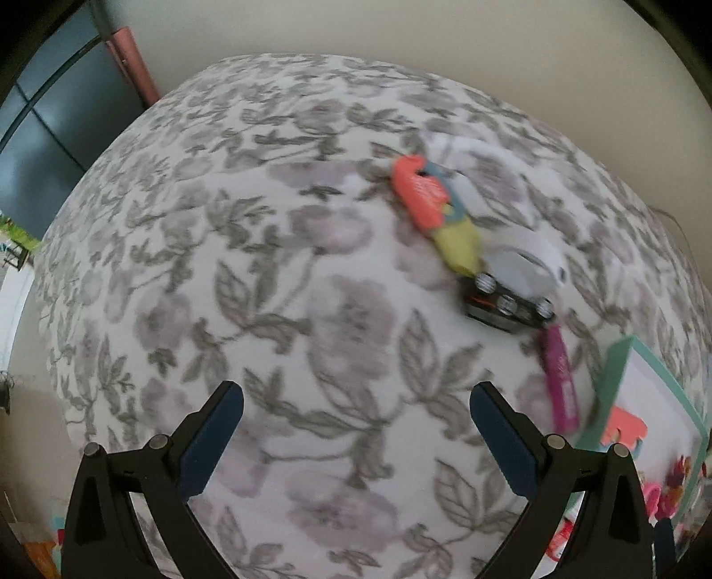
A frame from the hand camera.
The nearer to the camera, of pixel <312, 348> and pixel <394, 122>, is pixel <312, 348>.
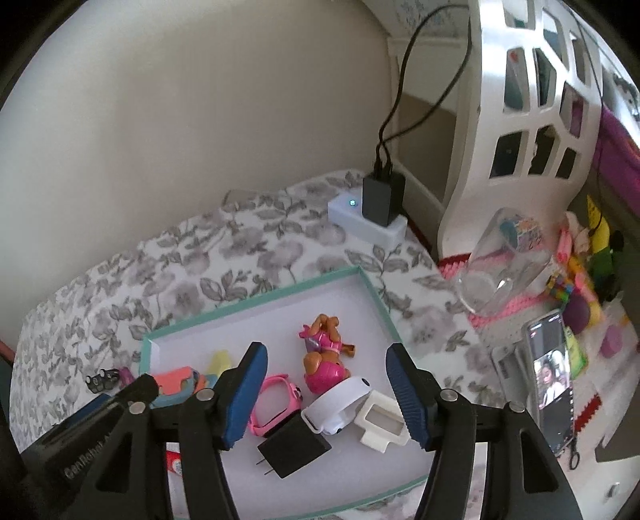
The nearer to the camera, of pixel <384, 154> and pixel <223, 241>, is pixel <223, 241>.
